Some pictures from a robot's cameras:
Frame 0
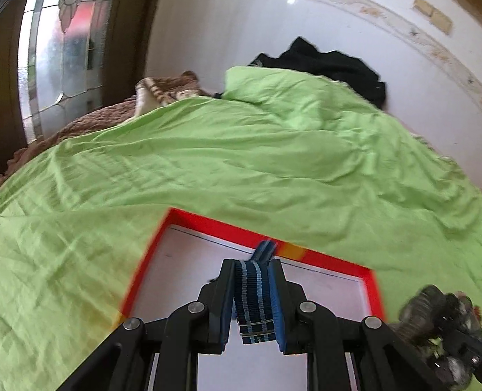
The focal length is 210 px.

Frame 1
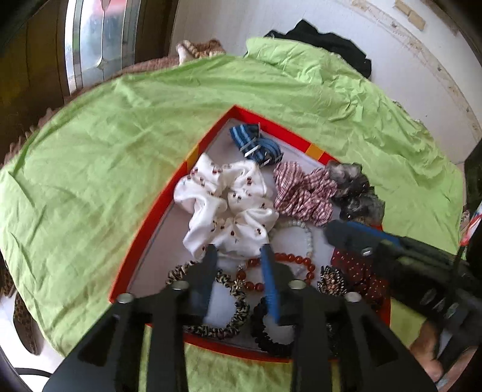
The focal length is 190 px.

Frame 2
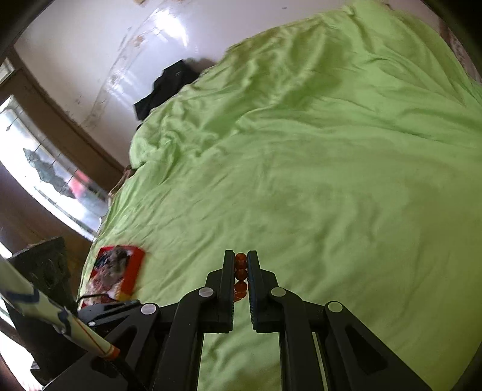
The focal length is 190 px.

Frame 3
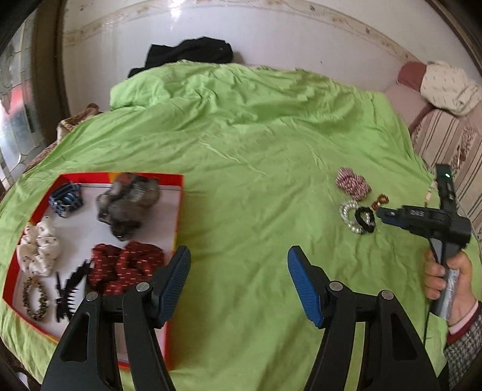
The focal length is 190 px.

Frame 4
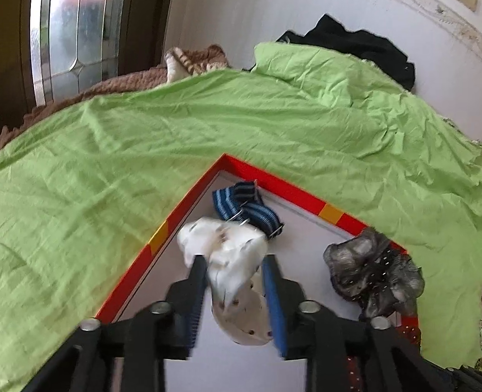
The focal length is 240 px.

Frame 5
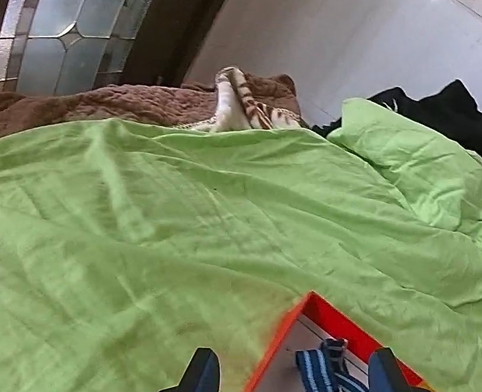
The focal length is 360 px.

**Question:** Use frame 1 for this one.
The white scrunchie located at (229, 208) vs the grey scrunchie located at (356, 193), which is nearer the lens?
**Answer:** white scrunchie

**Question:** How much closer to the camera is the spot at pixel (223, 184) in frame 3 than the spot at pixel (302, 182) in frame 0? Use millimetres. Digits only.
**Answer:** 50

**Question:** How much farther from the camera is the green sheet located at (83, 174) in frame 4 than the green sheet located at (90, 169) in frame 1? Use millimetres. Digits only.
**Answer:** 63

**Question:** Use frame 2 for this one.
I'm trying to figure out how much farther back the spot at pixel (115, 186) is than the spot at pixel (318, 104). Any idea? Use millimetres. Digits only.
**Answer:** 533

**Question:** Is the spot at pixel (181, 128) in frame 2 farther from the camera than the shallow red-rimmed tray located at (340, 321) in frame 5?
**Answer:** yes

